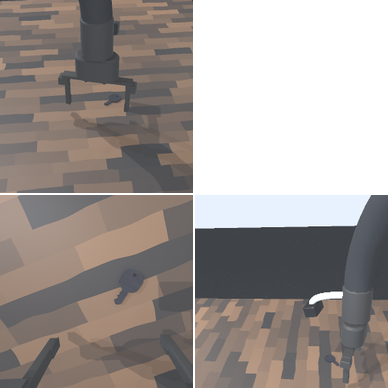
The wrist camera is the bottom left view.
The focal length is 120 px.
Q: Is the key located at (128, 284) left or right of the robot hand?
A: right
